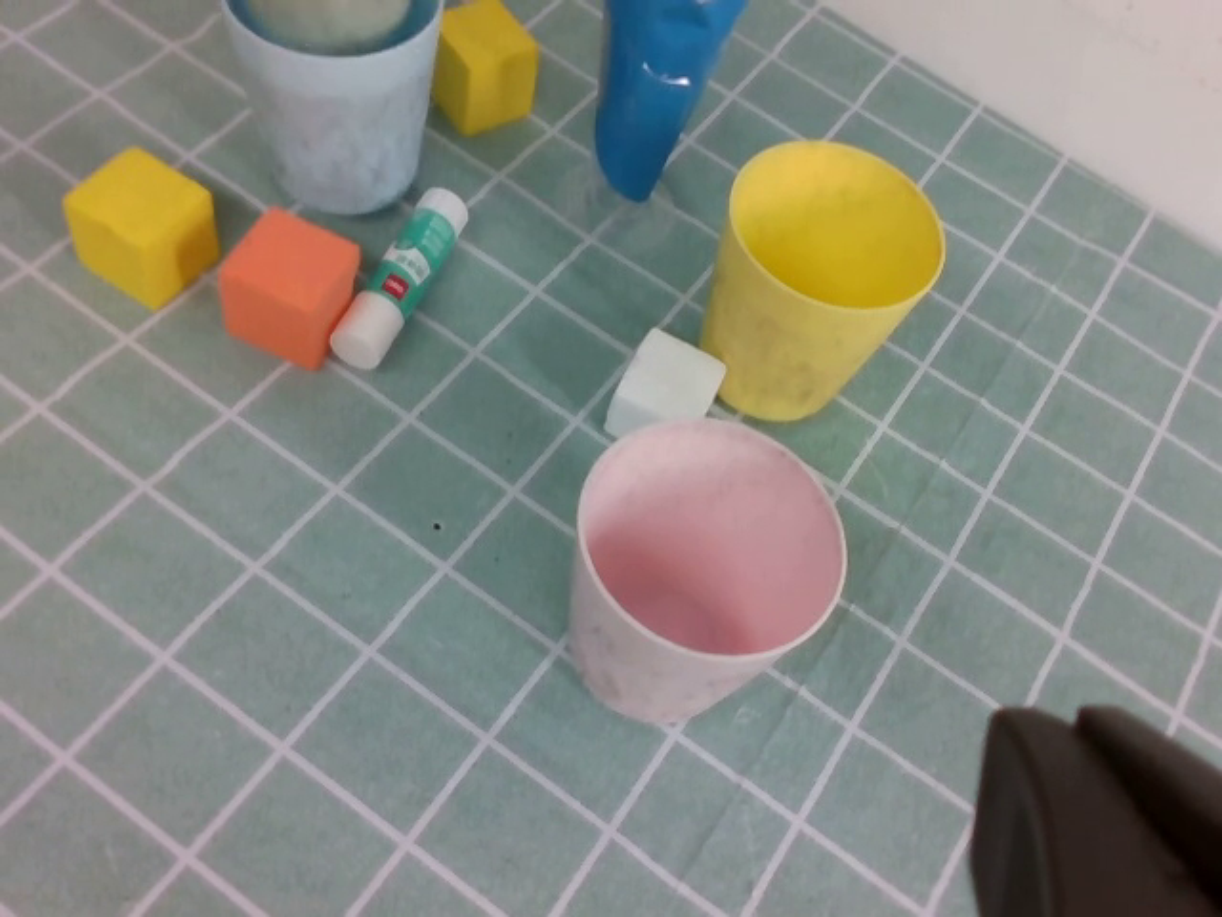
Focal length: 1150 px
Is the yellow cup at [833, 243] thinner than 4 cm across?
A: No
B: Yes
A
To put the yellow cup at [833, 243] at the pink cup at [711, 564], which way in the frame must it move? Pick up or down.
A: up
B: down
B
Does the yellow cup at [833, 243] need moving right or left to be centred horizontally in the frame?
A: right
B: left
B
